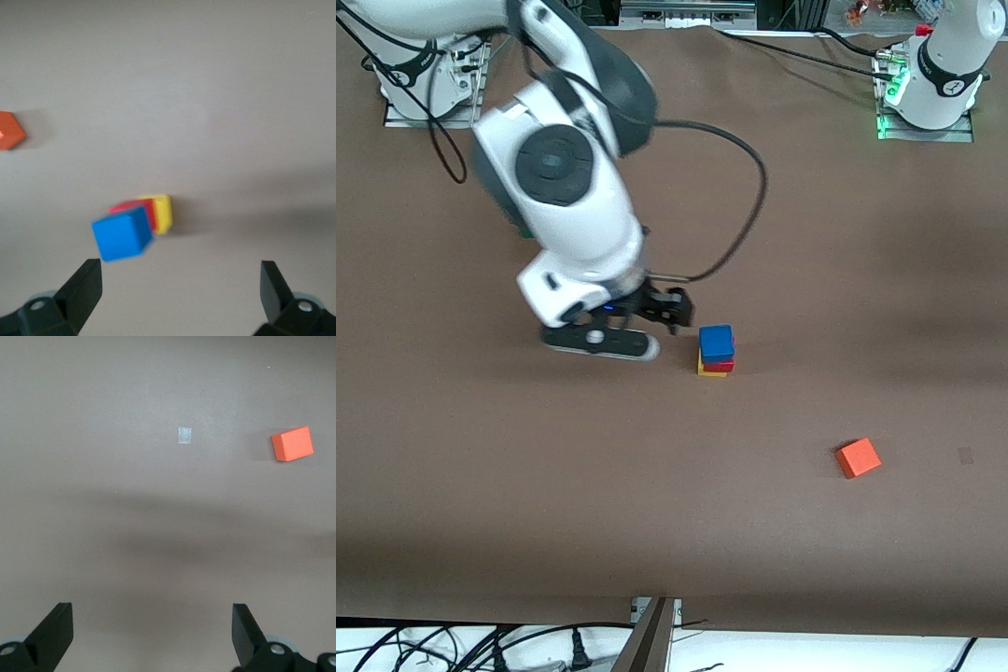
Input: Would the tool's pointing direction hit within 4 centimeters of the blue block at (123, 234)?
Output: No.
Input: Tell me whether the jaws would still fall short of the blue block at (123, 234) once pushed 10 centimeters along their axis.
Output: Yes.
